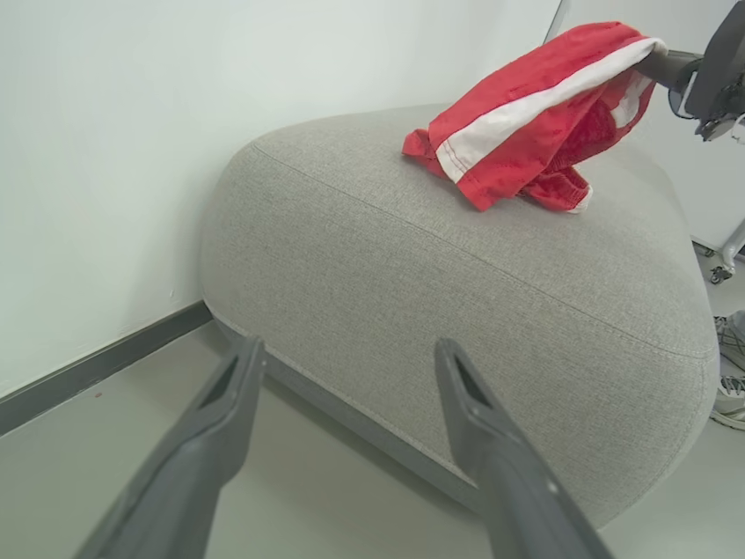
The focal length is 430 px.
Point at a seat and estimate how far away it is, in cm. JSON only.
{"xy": [465, 291], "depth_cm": 38.2}
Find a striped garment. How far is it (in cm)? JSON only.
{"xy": [528, 133], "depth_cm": 37.5}
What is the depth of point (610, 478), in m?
0.38
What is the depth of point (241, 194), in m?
0.46
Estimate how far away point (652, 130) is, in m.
1.44
